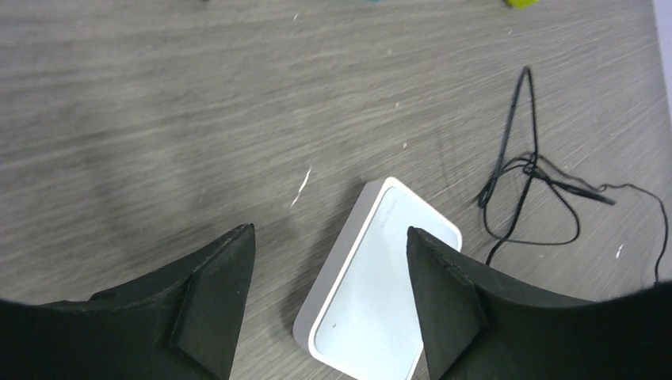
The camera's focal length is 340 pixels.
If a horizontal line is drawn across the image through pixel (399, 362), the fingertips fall above it.
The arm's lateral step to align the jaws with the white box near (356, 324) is 0.013m to the right.
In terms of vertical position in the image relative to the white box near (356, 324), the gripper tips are further up.
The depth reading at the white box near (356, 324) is 0.173m.
